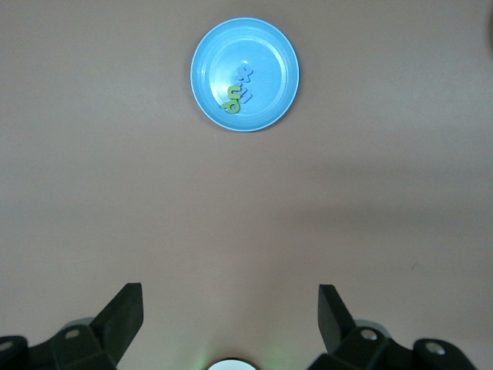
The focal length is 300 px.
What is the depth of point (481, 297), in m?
0.639
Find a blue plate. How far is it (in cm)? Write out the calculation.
Pixel: (269, 51)
Edges: (244, 18), (244, 131)
Size in the image = 131 - 18 = 113 px
Actual size ≈ 19.9 cm
Depth = focal length · actual size / size in the image = 300 · 19.9 / 113 = 52.8 cm
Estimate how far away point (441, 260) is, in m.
0.626
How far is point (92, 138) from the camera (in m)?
0.600
